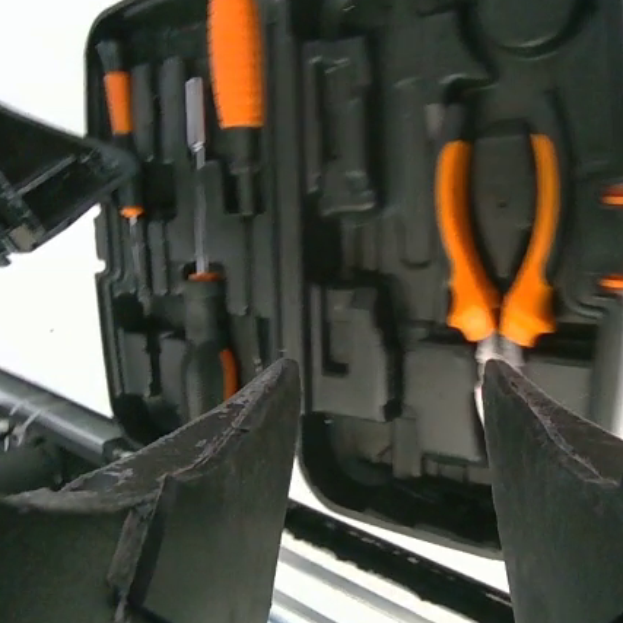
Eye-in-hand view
Input: In the photo, does the pliers at pixel (527, 318) appear to the left of the hand?
Output: no
Input: is the orange-handled driver at pixel (235, 38) on the gripper's right side
Output: no
Input: For alignment with the screwdriver at pixel (209, 366), is a rightward move of the end effector required?
Output: no
Input: Would a 0.03 m advance of the TCP along its approach vector fall short of the pliers at pixel (527, 318)?
Output: yes
Input: How much more must the gripper move forward for its fingers to be level with the screwdriver at pixel (209, 366)?
Output: about 0.085 m
